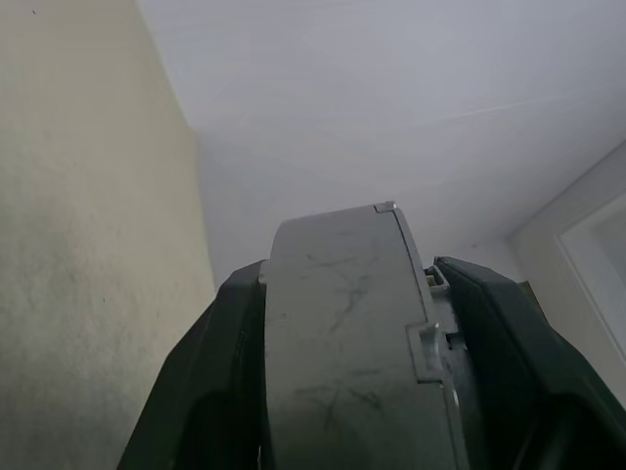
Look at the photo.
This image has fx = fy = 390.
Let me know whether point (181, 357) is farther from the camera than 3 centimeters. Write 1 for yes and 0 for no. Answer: 1
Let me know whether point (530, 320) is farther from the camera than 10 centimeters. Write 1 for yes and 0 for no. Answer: 0
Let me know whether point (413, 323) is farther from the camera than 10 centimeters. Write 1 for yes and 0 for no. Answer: 0
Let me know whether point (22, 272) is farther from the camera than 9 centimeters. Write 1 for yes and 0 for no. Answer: 1
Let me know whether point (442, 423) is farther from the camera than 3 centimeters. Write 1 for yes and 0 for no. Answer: 1
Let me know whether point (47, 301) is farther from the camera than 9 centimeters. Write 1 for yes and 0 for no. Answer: 1
